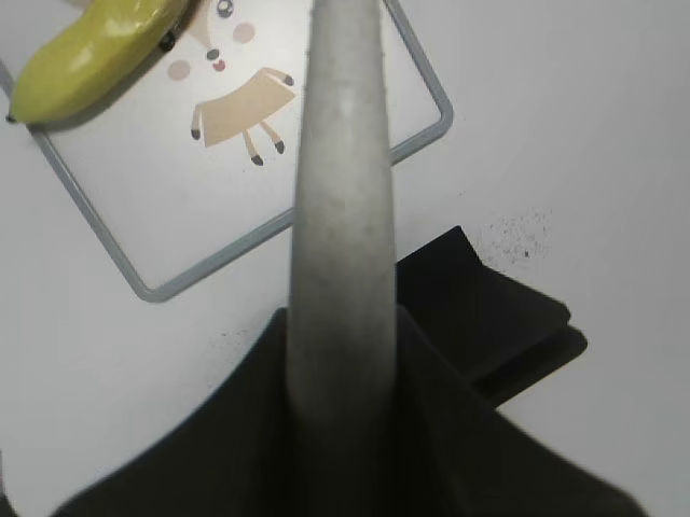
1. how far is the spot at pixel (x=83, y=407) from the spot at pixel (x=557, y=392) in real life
About 0.302 m
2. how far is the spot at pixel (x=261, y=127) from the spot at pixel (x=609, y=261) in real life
About 0.231 m
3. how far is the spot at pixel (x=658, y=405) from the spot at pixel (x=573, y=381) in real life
About 0.059 m
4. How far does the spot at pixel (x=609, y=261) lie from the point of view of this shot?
About 0.335 m
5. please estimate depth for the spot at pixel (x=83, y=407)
About 0.336 m
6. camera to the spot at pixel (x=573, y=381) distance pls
About 0.344 m
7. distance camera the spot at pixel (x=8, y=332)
About 0.328 m
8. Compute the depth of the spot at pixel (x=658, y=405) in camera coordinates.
About 0.348 m
